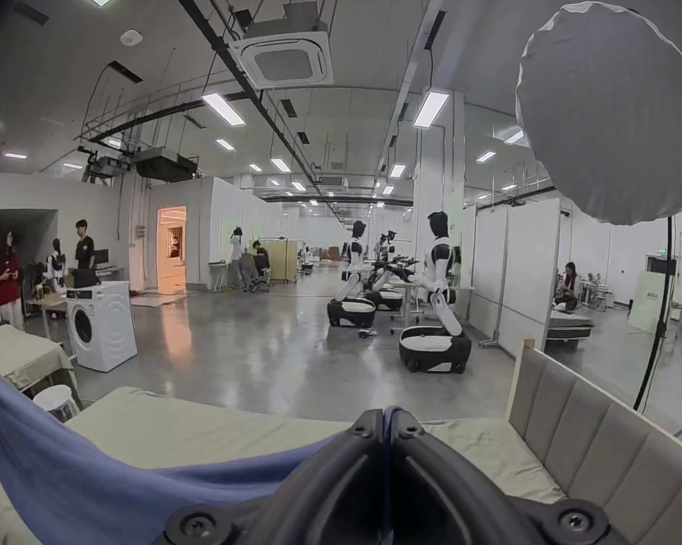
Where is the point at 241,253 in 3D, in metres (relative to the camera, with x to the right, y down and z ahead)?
(-2.680, -0.535, 7.019)

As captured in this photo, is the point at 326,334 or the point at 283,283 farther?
the point at 283,283

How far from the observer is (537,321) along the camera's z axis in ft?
7.046

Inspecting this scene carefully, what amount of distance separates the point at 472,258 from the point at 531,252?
5.450 feet

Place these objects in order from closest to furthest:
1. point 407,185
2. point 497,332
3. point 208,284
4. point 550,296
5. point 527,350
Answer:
1. point 527,350
2. point 550,296
3. point 497,332
4. point 208,284
5. point 407,185

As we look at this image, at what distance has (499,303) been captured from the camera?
9.914 feet

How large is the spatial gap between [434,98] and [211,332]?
468.2 centimetres

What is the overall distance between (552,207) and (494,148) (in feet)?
20.032

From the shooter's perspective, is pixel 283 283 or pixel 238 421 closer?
pixel 238 421

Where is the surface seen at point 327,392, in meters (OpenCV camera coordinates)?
(-0.133, 0.996, 2.111)

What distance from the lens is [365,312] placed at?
3.872m

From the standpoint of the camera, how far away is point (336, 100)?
6234 millimetres

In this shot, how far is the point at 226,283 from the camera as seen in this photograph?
7311mm

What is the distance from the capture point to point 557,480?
0.463 metres

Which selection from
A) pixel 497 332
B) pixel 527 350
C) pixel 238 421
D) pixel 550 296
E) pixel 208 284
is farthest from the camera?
pixel 208 284

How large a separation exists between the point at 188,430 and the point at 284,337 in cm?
274.1

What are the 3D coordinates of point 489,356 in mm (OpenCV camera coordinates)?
(1728, 975, 2711)

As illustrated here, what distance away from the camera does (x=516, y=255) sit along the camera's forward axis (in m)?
2.658

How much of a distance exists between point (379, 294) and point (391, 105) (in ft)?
16.447

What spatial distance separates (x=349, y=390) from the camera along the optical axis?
6.991 feet

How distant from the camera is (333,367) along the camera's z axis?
8.611 ft

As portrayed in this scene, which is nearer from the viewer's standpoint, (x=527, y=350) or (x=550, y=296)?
(x=527, y=350)

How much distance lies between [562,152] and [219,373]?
3.020m
